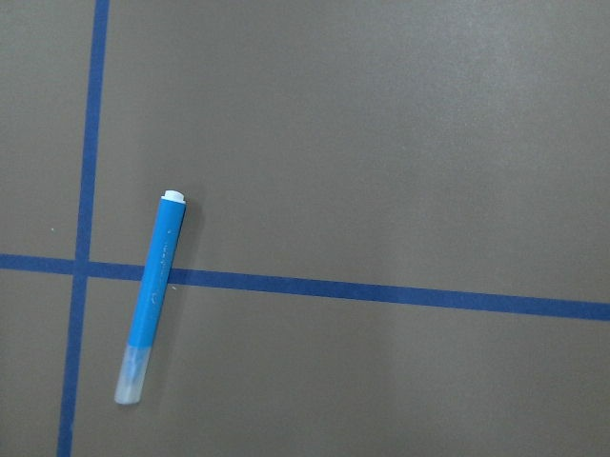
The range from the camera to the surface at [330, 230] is 27 cm.
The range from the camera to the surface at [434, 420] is 26 cm.
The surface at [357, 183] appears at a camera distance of 27 cm.
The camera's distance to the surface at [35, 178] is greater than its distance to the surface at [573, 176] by 4 cm.
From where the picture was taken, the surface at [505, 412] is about 25 cm away.
